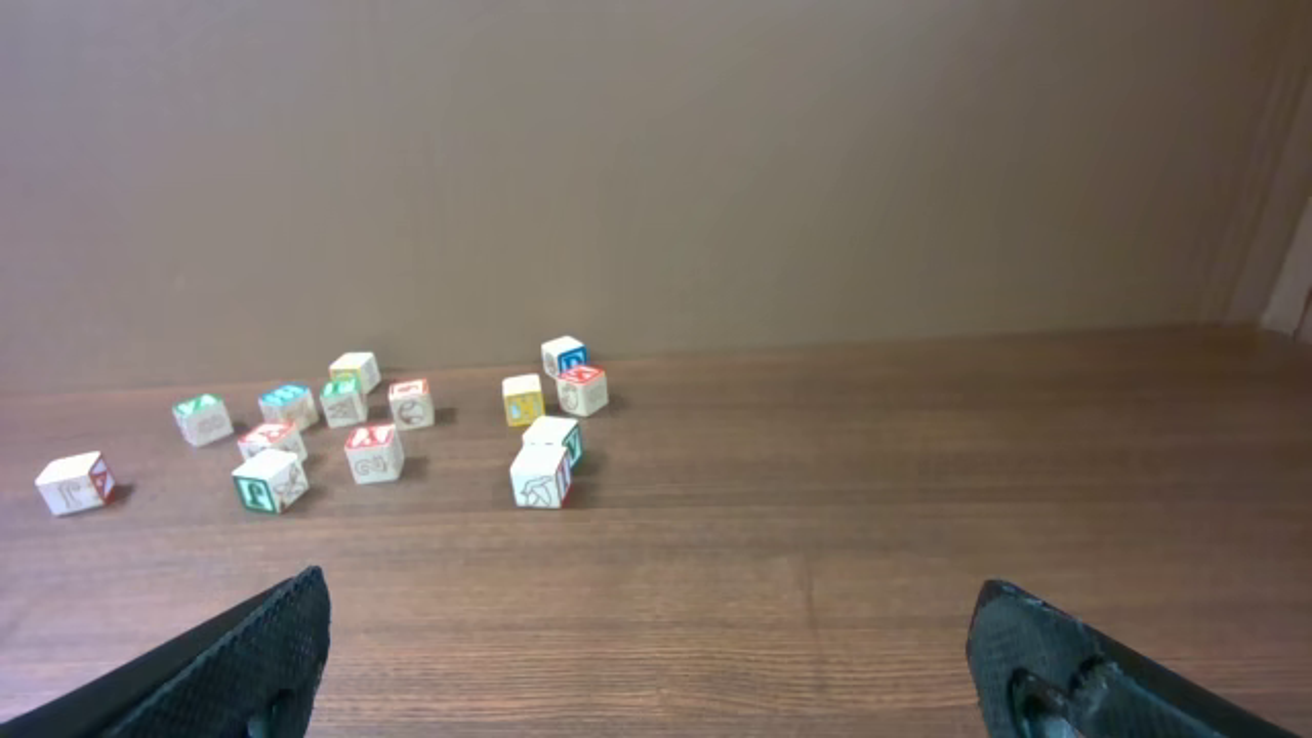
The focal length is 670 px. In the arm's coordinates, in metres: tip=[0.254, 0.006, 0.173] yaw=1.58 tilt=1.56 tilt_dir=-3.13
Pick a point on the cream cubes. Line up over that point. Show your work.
Cream cubes: at (542, 476)
Where the gripper would land: below the picture
Gap right in the picture ≈ -0.080 m
Gap up in the picture ≈ 0.278 m
Picture right, in the arm's axes = (cos(yaw), sin(yaw)) = (cos(1.58), sin(1.58)) = (-0.009, 1.000)
Picture up, in the arm's axes = (-sin(yaw), cos(yaw)) = (-1.000, -0.009)
Move = gap right · picture right + gap up · picture up = -0.080 · (-0.009, 1.000) + 0.278 · (-1.000, -0.009) = (-0.277, -0.083) m
Goal = tip + move = (0.254, 0.006) + (-0.277, -0.083) = (-0.023, -0.077) m
Length of the move = √((-0.277)² + (-0.083)²) = 0.289 m
Already lined up (within 0.02 m)? 0.289 ≥ 0.02, so no
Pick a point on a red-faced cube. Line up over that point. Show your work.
Red-faced cube: at (585, 390)
Where the gripper would land: below the picture
Gap right in the picture ≈ -0.065 m
Gap up in the picture ≈ 0.400 m
Picture right, in the arm's axes = (cos(yaw), sin(yaw)) = (cos(1.58), sin(1.58)) = (-0.009, 1.000)
Picture up, in the arm's axes = (-sin(yaw), cos(yaw)) = (-1.000, -0.009)
Move = gap right · picture right + gap up · picture up = -0.065 · (-0.009, 1.000) + 0.400 · (-1.000, -0.009) = (-0.399, -0.069) m
Goal = tip + move = (0.254, 0.006) + (-0.399, -0.069) = (-0.145, -0.063) m
Length of the move = √((-0.399)² + (-0.069)²) = 0.405 m
Already lined up (within 0.02 m)? 0.405 ≥ 0.02, so no
